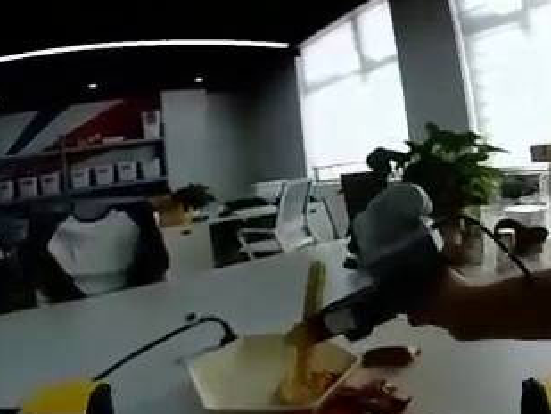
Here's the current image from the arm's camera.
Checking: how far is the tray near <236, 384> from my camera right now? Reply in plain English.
The camera is separated from the tray near <236, 384> by 0.444 meters.
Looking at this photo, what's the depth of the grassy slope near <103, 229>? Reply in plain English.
I can't spot any grassy slope.
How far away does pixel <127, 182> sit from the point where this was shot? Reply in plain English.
Pixel <127, 182> lies at roughly 4.632 meters from the camera.
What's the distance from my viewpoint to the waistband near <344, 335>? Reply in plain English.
No waistband in view, so I can't say.
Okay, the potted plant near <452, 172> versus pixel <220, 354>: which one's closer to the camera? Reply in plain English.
Between the potted plant near <452, 172> and pixel <220, 354>, the one closer to the camera is pixel <220, 354>.
